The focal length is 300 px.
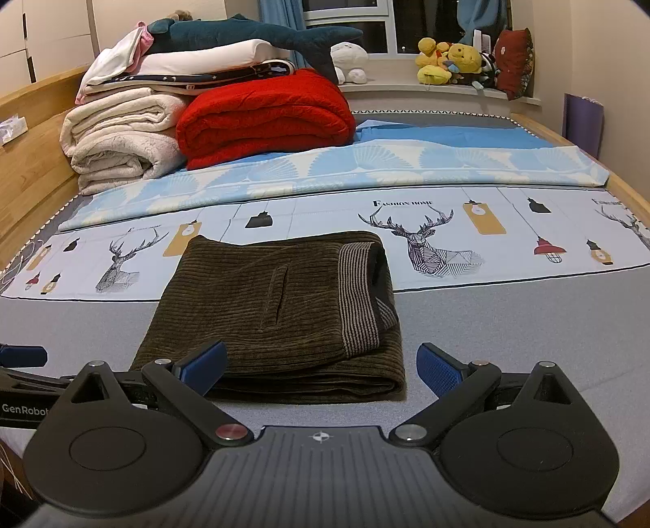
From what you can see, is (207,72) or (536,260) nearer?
(536,260)

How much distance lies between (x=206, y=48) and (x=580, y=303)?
131.4cm

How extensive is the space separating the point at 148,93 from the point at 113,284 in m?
0.757

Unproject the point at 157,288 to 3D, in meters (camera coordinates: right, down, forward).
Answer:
(-0.297, 0.028, 0.493)

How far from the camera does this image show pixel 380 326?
299 mm

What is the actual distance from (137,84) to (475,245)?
3.900 ft

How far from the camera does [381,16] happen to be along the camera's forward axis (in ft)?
5.089

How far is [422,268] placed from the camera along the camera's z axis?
18.00 inches

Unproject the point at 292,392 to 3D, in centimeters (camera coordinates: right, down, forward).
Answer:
(-3.1, 12.5, 30.1)

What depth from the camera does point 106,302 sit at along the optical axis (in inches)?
18.85

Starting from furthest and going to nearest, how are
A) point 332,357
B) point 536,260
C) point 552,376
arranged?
point 536,260 → point 332,357 → point 552,376

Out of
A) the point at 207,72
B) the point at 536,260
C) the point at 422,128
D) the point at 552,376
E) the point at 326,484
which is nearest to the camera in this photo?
the point at 326,484

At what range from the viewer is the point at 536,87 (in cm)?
102.0

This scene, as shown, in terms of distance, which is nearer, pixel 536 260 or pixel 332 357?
pixel 332 357

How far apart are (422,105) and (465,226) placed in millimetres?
1008

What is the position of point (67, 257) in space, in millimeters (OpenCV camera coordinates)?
(-722, -44, 641)

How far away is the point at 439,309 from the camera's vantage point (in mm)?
391

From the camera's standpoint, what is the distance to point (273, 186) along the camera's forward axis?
732 mm

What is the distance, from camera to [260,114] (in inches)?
32.32

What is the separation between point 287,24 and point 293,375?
2.006 metres

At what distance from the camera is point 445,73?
44.43 inches

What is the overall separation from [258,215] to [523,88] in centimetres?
141.3
